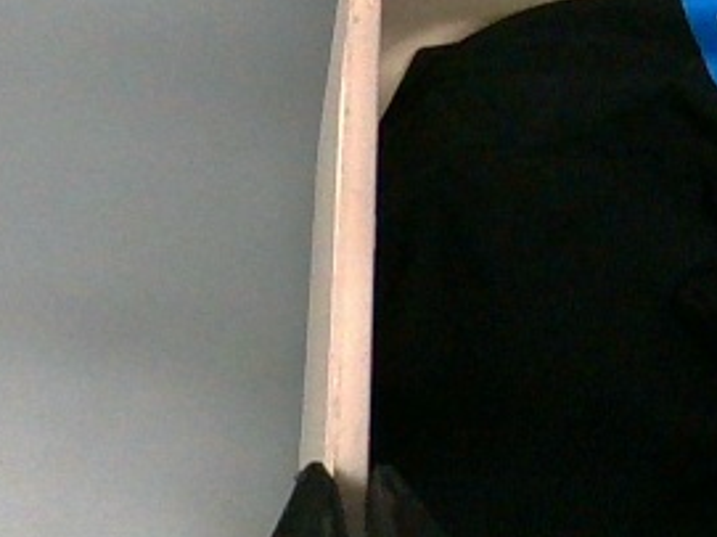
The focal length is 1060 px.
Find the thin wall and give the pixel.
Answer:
(347, 130)

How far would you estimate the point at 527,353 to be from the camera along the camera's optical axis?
0.893 ft

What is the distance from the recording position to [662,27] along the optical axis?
29.7 centimetres

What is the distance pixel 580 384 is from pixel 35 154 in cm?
17.6

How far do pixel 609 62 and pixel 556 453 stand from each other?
0.105 m

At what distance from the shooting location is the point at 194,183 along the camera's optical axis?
32.2 cm

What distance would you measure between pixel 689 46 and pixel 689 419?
10.1 centimetres

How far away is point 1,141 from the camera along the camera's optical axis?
0.322m

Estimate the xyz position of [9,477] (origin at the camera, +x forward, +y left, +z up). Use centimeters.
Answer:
(29.9, 10.3, -6.2)

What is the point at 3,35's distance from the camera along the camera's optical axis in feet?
1.080

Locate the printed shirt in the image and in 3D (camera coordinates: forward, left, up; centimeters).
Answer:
[713,451], at (26.8, -8.6, -4.5)

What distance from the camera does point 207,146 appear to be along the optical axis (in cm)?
32.5

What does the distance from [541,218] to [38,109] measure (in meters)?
0.158

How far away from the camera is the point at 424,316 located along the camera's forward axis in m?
0.275

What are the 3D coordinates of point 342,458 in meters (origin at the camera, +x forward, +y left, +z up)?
(0.094, 0.002, -0.017)

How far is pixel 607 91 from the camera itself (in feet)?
0.948
